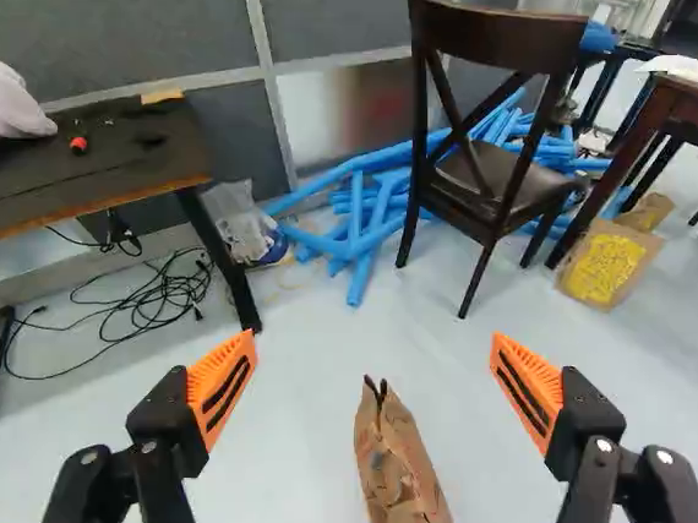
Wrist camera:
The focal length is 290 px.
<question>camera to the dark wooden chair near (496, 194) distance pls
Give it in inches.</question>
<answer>33.9 in</answer>
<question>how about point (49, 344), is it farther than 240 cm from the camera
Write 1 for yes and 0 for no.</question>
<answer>0</answer>
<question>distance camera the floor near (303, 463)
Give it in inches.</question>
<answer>32.2 in</answer>
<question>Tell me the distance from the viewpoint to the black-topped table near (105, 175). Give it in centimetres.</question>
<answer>67.9 cm</answer>
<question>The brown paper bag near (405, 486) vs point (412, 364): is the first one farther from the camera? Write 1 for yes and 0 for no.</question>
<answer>0</answer>
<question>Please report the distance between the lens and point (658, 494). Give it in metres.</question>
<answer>0.077 m</answer>
